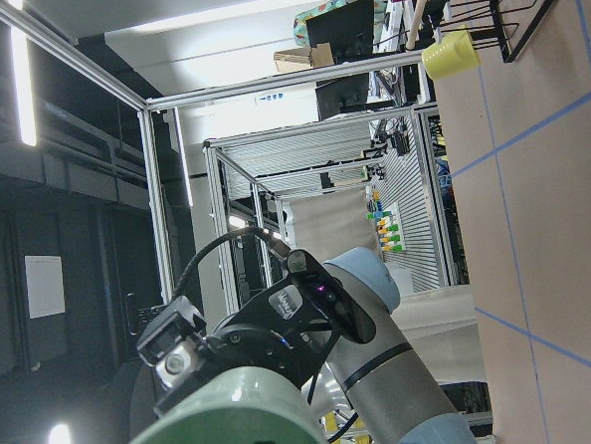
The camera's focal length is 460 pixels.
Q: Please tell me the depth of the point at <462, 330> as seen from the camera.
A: 1863 millimetres
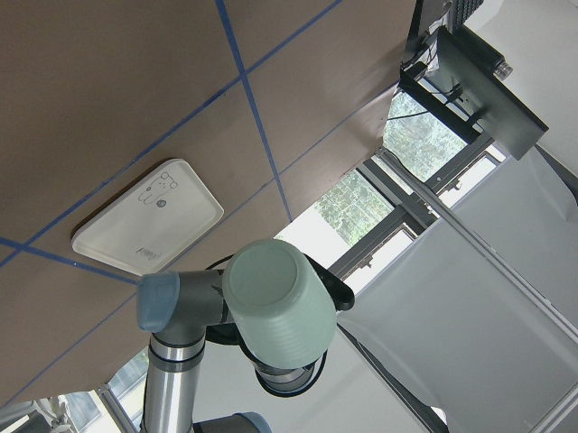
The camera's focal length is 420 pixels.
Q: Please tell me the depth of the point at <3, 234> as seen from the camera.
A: 541 millimetres
